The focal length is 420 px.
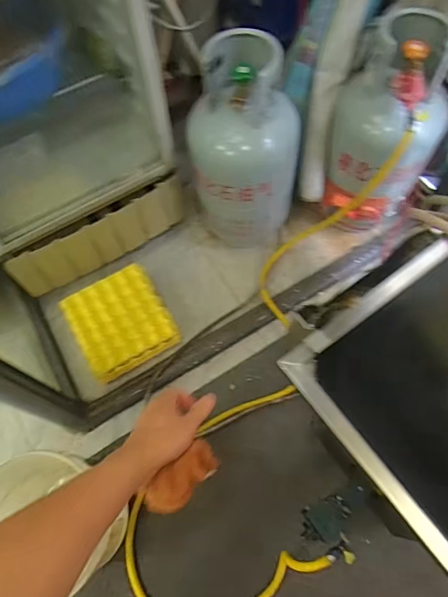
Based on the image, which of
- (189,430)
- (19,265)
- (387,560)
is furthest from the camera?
(19,265)

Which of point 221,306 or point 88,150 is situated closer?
point 88,150

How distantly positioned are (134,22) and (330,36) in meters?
0.552

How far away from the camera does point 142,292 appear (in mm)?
1388

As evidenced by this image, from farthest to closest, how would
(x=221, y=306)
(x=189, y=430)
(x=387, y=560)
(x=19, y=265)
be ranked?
(x=221, y=306) > (x=19, y=265) > (x=387, y=560) > (x=189, y=430)

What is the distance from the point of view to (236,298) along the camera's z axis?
147.7 cm

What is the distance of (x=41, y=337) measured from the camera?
1.478 metres

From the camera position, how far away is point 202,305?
4.821 feet

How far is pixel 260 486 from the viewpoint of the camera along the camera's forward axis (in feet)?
3.987

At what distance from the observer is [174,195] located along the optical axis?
1.470m

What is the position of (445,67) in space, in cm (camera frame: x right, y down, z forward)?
(55.7, -58.2, 106.8)

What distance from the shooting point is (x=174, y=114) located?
199.3 centimetres

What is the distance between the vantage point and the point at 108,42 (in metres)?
1.098

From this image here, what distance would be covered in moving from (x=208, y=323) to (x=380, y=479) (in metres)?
0.945

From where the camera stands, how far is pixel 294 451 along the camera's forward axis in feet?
3.994

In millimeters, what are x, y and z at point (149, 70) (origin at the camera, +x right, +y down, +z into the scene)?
(-181, -553, 1028)

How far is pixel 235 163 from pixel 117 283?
0.546 metres

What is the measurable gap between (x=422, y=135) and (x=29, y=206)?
1166 millimetres

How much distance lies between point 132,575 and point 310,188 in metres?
1.263

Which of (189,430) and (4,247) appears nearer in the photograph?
(189,430)

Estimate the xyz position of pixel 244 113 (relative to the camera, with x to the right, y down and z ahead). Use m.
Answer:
(0.054, -0.482, 1.107)

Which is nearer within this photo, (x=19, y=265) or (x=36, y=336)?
(x=19, y=265)

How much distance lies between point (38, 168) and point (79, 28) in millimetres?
400
